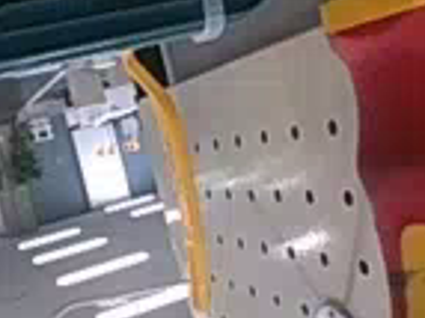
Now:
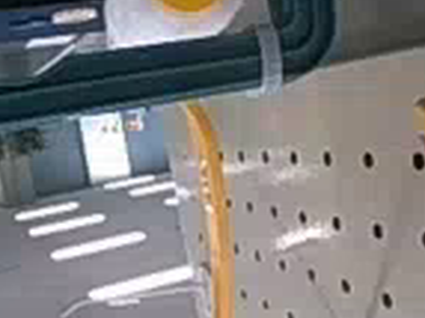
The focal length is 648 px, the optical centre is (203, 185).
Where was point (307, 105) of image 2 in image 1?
[273, 83]
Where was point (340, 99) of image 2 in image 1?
[301, 71]
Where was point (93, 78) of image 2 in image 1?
[22, 35]
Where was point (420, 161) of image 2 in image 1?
hidden
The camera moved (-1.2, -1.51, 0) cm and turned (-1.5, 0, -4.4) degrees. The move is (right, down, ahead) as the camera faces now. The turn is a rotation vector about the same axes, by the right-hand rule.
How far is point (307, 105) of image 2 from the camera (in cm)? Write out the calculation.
Match in image 1: (273, 83)
Lens distortion: small
Corrected for the turn = (273, 83) rotated by (1.5, 0, 4.4) degrees = (282, 71)
Parallax in y = 71 - 105 = -34 px
Pixels from centre = 71 - 185 = -114 px
Depth = (focal length × move down - pixels from centre × move ahead) / parallax = (648 × (-1.51) - (-114) × 0) / (-34) = (-978.48 - 0) / (-34) = -978.48 / (-34) = 28.8 cm
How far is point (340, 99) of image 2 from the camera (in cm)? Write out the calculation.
Match in image 1: (301, 71)
Lens distortion: small
Corrected for the turn = (301, 71) rotated by (1.5, 0, 4.4) degrees = (311, 61)
Parallax in y = 61 - 99 = -38 px
Pixels from centre = 61 - 185 = -124 px
Depth = (focal length × move down - pixels from centre × move ahead) / parallax = (648 × (-1.51) - (-124) × 0) / (-38) = (-978.48 - 0) / (-38) = -978.48 / (-38) = 25.7 cm
